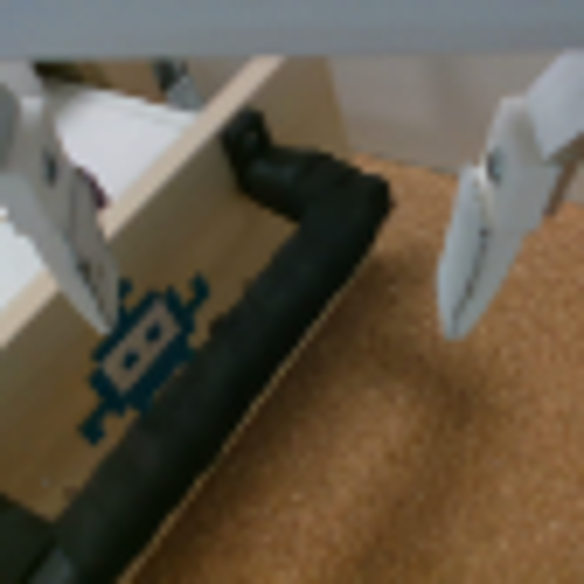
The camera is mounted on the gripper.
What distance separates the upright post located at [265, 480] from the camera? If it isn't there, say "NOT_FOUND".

NOT_FOUND

